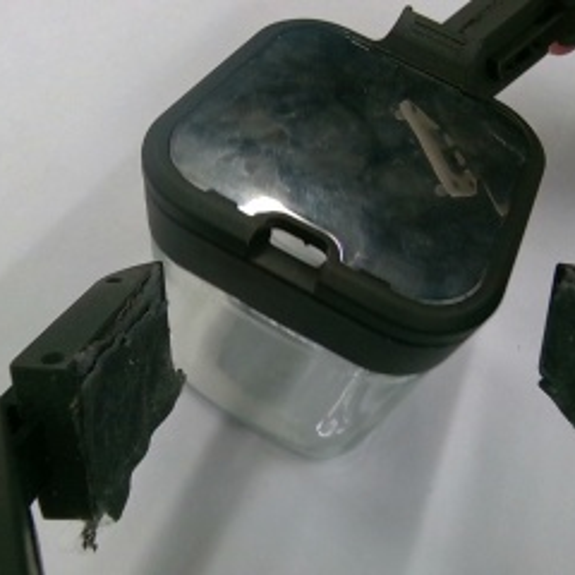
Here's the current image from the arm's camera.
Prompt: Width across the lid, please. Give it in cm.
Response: 7.7 centimetres

